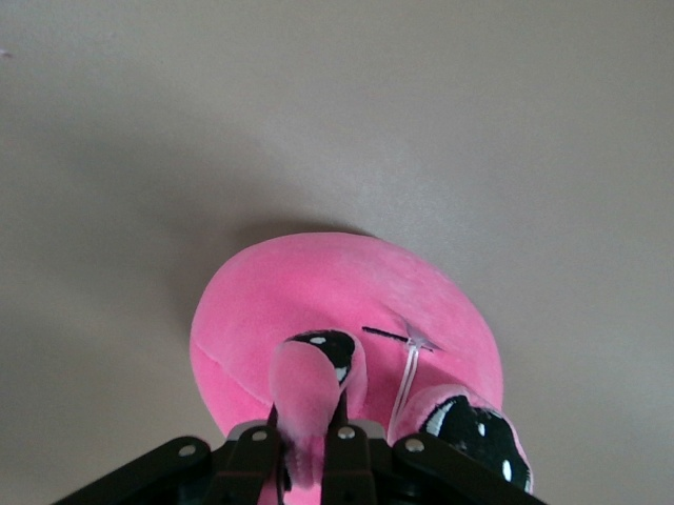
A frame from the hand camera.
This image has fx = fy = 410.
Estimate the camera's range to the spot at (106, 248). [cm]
27.3
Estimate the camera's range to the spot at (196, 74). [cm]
26.1
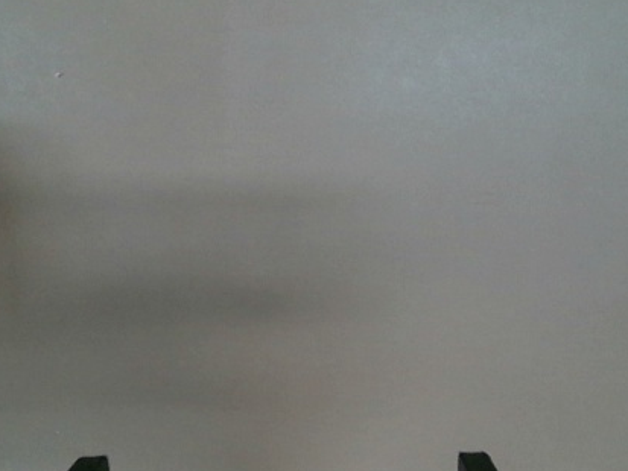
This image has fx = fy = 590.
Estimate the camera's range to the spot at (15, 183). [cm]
58.1
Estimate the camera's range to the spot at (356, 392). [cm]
59.7
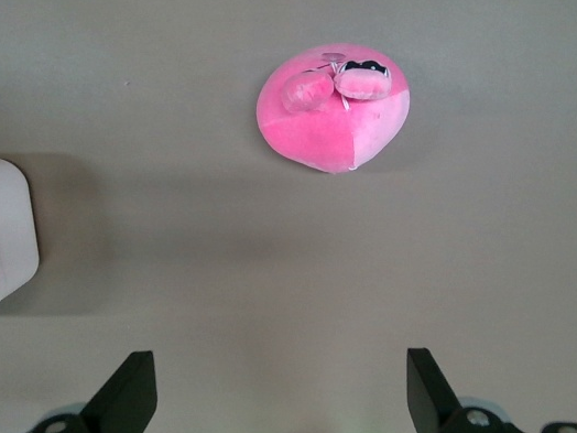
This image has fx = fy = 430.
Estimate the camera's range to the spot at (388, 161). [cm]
59.4
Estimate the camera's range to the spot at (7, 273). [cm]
58.1
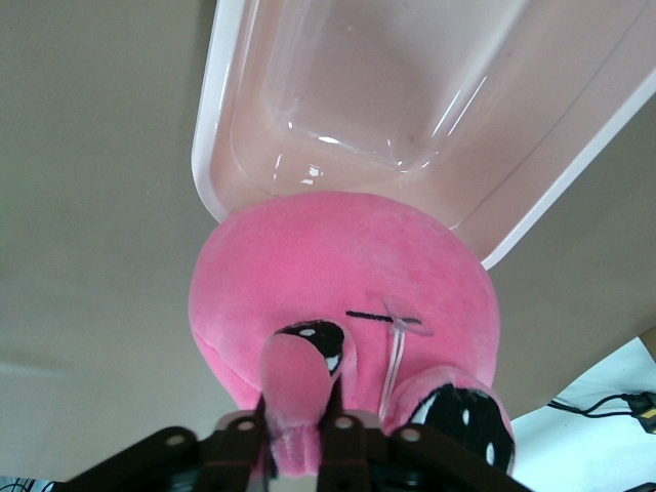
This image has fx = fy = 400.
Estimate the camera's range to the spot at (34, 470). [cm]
90.4
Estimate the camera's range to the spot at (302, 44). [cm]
32.5
